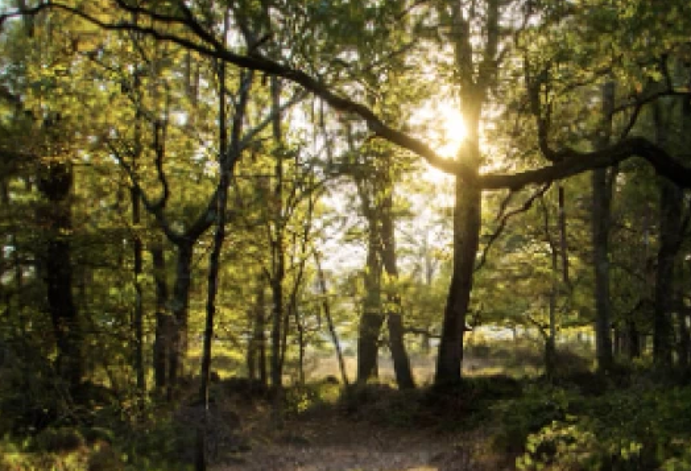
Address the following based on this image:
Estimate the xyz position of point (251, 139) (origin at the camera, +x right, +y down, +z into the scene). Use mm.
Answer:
(-1593, -1667, 16202)

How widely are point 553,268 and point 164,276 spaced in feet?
32.4

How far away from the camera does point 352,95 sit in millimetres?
15406

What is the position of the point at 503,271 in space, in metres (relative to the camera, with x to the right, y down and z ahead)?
(4.48, 1.01, 25.09)

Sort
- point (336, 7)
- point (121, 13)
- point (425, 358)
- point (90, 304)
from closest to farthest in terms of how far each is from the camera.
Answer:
point (336, 7) → point (121, 13) → point (90, 304) → point (425, 358)

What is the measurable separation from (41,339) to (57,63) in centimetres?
447

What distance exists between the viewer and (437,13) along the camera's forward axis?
705 inches

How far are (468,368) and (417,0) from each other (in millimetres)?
27023

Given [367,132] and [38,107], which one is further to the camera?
[367,132]

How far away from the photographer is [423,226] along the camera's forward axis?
2875 cm

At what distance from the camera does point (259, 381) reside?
2644 cm

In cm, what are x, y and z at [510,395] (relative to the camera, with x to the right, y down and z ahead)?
(343, 330, 1821)

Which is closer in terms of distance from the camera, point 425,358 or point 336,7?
point 336,7

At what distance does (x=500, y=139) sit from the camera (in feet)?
59.0

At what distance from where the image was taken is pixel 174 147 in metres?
18.6

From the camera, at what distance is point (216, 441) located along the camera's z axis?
15.8 metres

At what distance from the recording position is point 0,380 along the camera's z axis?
1048 cm

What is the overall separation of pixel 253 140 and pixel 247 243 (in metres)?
3.40

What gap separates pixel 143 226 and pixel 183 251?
917 millimetres

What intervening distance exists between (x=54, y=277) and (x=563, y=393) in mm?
9172

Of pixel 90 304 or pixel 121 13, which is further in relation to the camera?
pixel 90 304

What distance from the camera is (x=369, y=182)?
2295 cm

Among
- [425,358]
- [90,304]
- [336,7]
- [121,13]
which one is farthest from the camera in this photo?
[425,358]
